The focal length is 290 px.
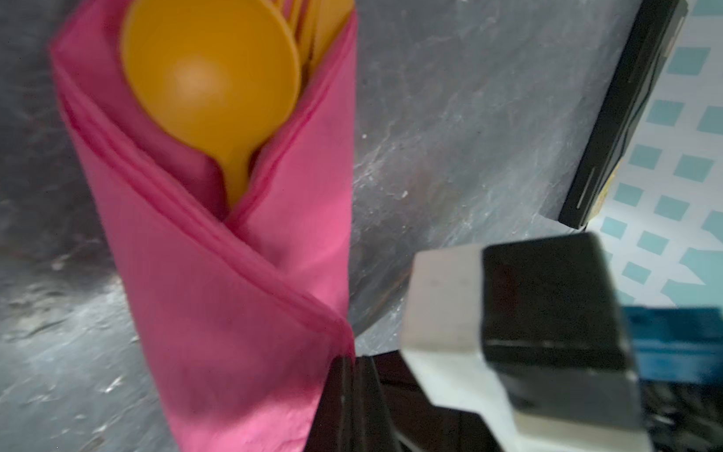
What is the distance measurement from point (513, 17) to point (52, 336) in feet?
0.794

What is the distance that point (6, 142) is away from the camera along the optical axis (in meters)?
0.063

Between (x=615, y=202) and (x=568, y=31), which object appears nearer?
(x=568, y=31)

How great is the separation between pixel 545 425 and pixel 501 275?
33 mm

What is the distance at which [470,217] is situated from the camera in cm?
23.1

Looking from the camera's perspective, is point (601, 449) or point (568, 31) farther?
point (568, 31)

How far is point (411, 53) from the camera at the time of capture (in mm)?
129

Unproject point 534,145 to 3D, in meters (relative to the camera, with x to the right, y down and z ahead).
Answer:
(0.150, -0.066, 0.257)

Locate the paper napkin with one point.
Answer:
[221, 317]

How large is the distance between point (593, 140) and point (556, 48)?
195 mm

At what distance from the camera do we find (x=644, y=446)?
65 mm

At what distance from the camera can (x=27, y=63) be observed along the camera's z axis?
0.196ft

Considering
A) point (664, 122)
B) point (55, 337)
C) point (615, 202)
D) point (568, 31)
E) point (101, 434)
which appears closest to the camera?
point (55, 337)

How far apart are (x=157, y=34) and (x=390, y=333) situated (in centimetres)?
20.4

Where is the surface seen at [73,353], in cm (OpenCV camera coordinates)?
(-8.9, 3.6, 9.0)

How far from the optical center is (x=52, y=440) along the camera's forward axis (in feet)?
0.317

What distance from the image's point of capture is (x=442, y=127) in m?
0.163

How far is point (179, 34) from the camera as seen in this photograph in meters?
0.063
